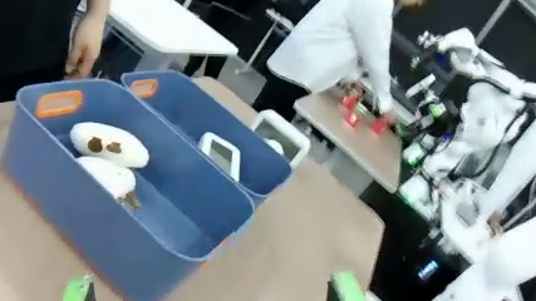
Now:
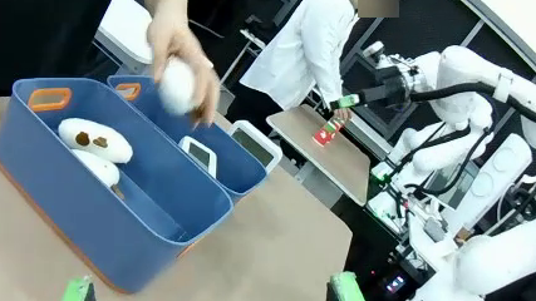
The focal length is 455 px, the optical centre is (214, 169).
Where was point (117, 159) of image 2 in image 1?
[132, 164]
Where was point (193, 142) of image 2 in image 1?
[215, 139]
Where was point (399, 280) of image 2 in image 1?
[431, 266]
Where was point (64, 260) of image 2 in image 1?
[76, 275]
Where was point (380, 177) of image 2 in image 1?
[412, 161]
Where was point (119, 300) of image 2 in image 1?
out of view
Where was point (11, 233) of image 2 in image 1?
[21, 250]
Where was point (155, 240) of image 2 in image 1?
[168, 255]
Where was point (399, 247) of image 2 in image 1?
[431, 233]
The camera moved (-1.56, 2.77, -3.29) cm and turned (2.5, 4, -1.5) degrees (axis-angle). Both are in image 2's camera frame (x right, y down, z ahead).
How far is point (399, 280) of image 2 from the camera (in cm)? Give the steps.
In image 1: (431, 266)
Lens distortion: too large to triangulate
Depth ≈ 221.3 cm
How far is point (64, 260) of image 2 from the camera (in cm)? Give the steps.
In image 1: (76, 275)
Lens distortion: too large to triangulate
Depth ≈ 46.4 cm
